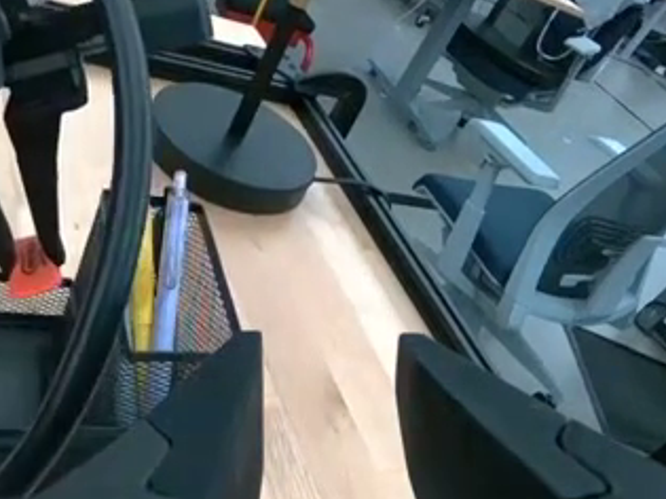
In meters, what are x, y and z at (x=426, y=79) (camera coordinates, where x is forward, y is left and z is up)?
(3.198, -0.421, 0.788)

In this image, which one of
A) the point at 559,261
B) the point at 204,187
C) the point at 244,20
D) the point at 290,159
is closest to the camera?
the point at 204,187

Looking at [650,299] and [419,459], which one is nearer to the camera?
[419,459]

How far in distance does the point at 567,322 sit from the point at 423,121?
163.0 centimetres

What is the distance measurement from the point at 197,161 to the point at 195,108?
0.254 feet

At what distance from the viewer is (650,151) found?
1.390 metres

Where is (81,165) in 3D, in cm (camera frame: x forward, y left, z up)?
(48.2, 18.5, 6.1)

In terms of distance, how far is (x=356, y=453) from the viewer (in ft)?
1.348

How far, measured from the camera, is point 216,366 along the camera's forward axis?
89 millimetres

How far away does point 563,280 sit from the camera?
1.618 m

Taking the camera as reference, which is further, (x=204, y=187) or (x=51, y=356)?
(x=204, y=187)

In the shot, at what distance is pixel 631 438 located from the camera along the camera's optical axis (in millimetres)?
2047

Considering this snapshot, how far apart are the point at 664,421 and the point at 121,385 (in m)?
2.270

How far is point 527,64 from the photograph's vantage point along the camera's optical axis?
3003mm

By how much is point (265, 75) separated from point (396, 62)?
3230 millimetres

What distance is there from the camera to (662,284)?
8.743 feet

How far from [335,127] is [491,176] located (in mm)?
964

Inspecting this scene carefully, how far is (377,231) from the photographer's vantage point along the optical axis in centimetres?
59.6

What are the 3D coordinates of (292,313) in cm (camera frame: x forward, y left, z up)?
(47.6, 2.9, -4.5)

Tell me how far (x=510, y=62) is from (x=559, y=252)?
5.439 ft

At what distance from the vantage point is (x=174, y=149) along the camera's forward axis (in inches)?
20.22

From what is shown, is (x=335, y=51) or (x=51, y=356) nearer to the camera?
(x=51, y=356)

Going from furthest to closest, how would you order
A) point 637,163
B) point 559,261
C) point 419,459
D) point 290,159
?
point 559,261 → point 637,163 → point 290,159 → point 419,459
